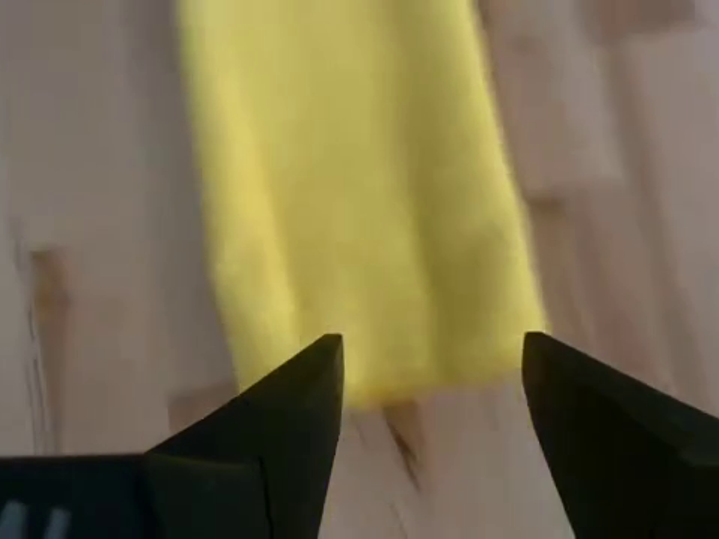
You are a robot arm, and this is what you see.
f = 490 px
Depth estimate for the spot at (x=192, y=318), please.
0.179 m

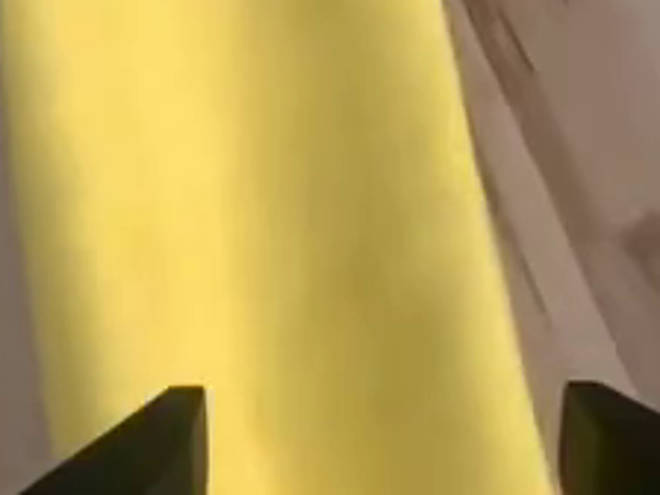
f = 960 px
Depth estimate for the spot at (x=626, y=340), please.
0.202 m

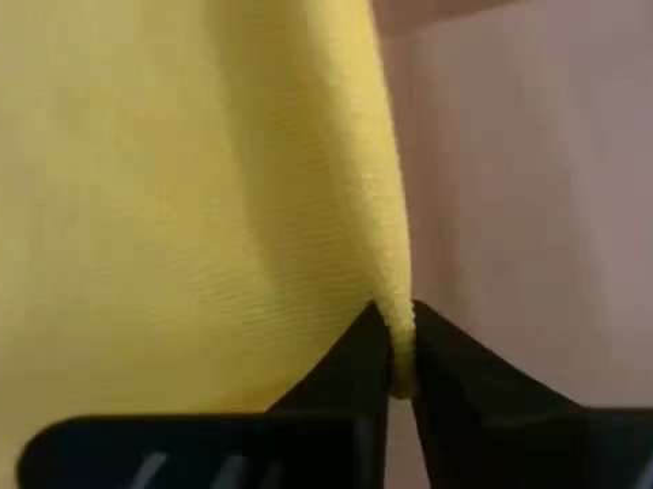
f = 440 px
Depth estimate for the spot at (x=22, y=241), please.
0.123 m

